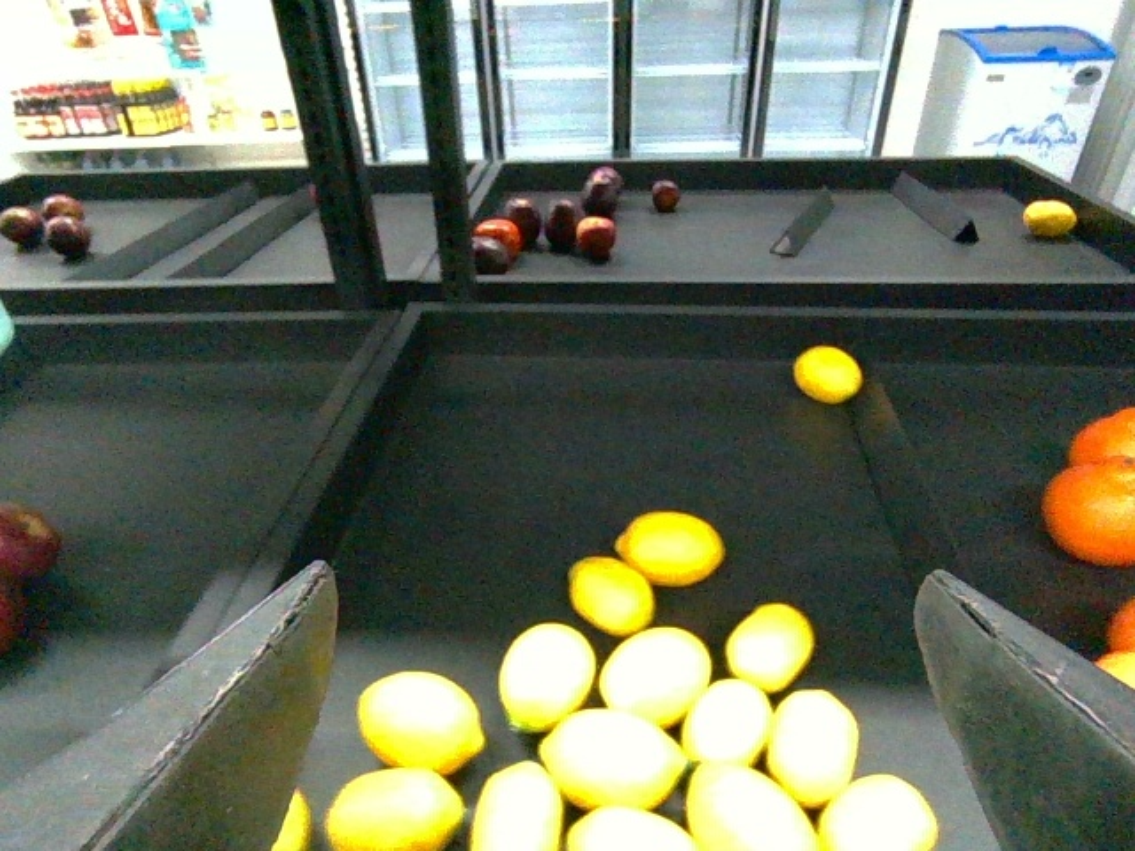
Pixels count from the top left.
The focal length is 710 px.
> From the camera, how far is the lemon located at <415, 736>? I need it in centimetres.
~45.2 cm
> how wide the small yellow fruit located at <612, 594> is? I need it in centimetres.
~6.9 cm
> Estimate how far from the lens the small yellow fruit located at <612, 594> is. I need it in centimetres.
~56.9 cm
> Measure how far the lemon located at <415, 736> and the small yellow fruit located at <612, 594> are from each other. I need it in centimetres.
~18.9 cm
